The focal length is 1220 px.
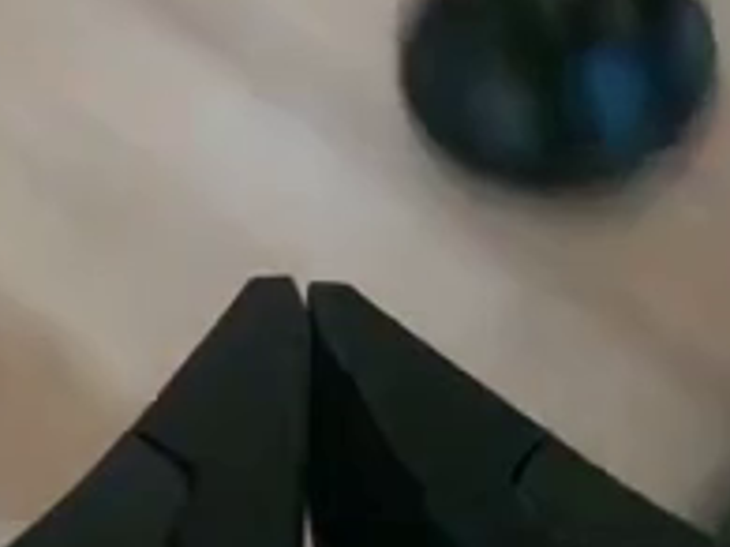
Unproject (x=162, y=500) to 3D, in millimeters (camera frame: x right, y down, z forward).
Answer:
(-11, 12, 66)

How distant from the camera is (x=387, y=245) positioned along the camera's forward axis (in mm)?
278

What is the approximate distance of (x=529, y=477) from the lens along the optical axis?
2.83 inches

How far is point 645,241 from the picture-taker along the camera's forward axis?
28.1 centimetres

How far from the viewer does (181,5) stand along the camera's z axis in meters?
0.283

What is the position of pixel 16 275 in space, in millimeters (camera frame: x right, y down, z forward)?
(-80, 1, 273)

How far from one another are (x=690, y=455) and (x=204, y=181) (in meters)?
0.120

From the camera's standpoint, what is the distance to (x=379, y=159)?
0.280 metres

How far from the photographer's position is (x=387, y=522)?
75 mm

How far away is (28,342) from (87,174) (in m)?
0.041

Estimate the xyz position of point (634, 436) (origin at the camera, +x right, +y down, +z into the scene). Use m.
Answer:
(0.056, 0.034, 0.275)

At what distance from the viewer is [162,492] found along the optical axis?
67 millimetres

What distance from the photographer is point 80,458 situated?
26.8cm

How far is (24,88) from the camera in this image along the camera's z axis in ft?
0.913
